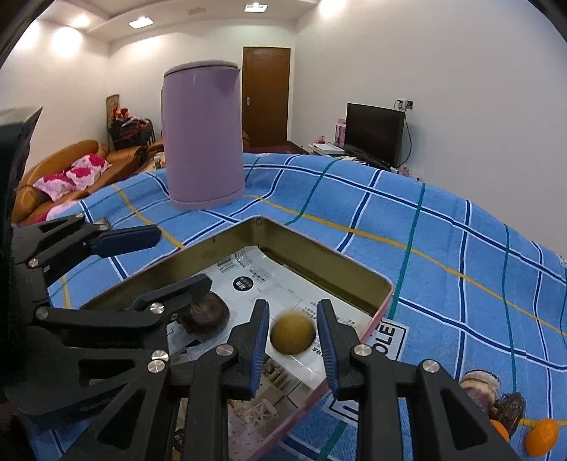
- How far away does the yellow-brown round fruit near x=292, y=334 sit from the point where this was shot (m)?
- 0.102 m
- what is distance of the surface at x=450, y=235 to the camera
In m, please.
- 0.245 m
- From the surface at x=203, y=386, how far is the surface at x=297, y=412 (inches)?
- 2.0 in
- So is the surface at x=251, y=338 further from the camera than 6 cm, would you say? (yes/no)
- yes
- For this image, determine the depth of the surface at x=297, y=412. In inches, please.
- 3.1 in
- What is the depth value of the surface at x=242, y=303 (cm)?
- 18.8 cm
